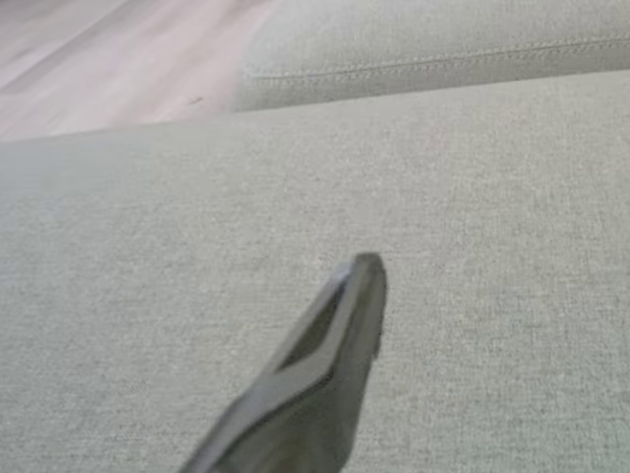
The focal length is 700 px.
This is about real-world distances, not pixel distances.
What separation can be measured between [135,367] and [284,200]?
9.6cm

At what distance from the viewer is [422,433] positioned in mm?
194

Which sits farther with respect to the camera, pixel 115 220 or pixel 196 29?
pixel 196 29

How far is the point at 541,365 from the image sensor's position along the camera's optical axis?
0.20 metres

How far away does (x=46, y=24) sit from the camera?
2316 mm

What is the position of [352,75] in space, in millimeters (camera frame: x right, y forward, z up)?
(30, 575, 130)

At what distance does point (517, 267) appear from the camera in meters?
0.23

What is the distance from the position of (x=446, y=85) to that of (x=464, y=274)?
34.8 cm

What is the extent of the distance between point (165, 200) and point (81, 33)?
6.455 ft

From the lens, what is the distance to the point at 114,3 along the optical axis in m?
2.37

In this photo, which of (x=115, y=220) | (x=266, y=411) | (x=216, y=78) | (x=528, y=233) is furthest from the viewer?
(x=216, y=78)

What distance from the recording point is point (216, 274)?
0.28 metres

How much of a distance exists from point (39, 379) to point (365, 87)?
375 mm

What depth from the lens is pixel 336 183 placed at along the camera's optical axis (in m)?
0.32

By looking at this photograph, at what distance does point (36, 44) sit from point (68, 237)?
1.98 m

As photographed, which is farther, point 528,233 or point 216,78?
point 216,78

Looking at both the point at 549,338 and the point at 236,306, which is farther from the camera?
the point at 236,306

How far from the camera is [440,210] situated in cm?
27.8

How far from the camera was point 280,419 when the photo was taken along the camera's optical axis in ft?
0.26

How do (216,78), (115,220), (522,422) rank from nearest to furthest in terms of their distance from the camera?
(522,422)
(115,220)
(216,78)

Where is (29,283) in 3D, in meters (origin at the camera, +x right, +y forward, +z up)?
(-0.108, 0.313, -0.018)

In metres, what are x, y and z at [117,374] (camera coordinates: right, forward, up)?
(-0.061, 0.251, -0.044)

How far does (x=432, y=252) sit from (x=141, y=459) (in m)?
0.11
